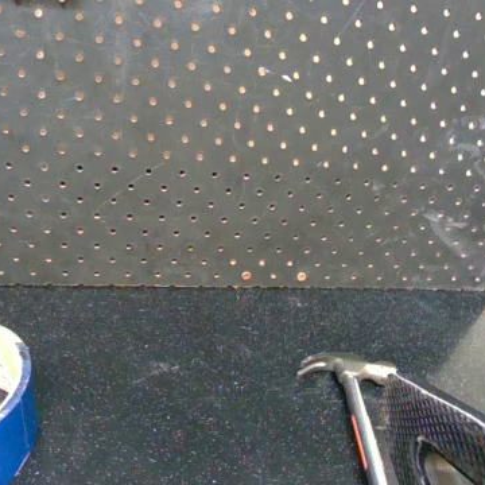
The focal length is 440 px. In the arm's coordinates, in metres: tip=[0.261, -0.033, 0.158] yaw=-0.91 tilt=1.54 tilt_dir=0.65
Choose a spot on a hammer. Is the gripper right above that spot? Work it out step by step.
Hammer: pixel (356, 391)
Going straight down, the gripper lands: below the image
Gap right in the image ~ 0.127 m
Gap up in the image ~ 0.131 m
Image right, in the arm's axes = (cos(yaw), sin(yaw)) = (cos(-0.91), sin(-0.91)) = (0.614, -0.790)
Image up, in the arm's axes = (-sin(yaw), cos(yaw)) = (0.790, 0.614)
Move = gap right * image right + gap up * image up = 0.127 * (0.614, -0.790) + 0.131 * (0.790, 0.614) = (0.181, -0.020) m
Target = tip + move = (0.261, -0.033) + (0.181, -0.020) = (0.442, -0.053) m
Distance to move = sqrt(0.181**2 + (-0.020)**2) = 0.182 m
Lined up (within 0.02 m)? 0.182 >= 0.02, so no
